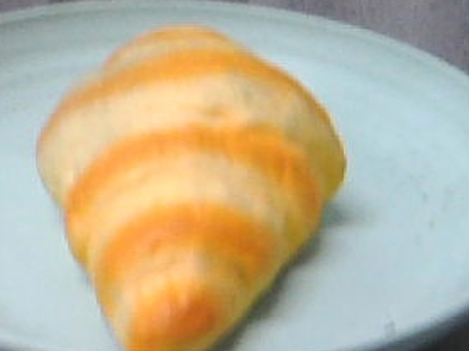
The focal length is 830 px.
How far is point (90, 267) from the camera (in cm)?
21.0
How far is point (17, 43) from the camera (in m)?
0.304
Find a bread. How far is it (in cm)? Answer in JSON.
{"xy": [193, 163], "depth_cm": 20.7}
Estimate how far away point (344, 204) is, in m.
0.260
